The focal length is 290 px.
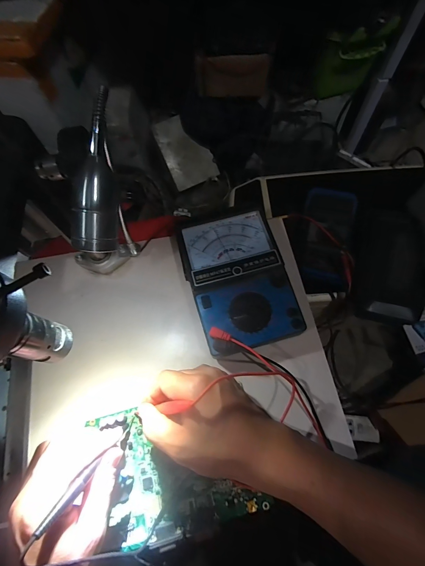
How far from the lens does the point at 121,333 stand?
14.48 inches

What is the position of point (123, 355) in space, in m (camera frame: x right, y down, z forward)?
(-0.110, 0.089, 0.359)

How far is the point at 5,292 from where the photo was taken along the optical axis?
0.145 m

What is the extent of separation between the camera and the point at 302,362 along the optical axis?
33.6 cm

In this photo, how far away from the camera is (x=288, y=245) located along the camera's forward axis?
39.4cm

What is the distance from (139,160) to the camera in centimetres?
91.1

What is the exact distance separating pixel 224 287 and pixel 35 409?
0.840 feet

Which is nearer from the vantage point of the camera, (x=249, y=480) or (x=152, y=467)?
(x=249, y=480)

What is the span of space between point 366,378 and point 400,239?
416mm

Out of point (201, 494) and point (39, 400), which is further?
point (39, 400)

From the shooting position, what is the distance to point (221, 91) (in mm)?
751

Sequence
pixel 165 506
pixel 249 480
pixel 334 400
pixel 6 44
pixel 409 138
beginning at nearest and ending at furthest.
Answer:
pixel 249 480
pixel 165 506
pixel 334 400
pixel 6 44
pixel 409 138

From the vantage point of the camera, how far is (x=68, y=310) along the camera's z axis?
36.8 centimetres

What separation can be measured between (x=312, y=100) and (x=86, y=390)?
0.920 m

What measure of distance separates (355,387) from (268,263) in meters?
0.593

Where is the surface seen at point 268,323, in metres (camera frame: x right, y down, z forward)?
(0.062, 0.044, 0.317)

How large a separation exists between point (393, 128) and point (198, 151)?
2.666 feet

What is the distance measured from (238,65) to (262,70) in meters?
0.065

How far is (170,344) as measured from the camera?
354mm

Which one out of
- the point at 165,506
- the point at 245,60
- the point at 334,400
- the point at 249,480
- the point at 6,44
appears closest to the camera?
the point at 249,480

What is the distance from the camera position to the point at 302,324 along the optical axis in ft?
1.031

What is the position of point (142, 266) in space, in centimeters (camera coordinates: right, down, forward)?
(-9.6, -2.3, 39.4)

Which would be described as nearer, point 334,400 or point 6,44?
point 334,400
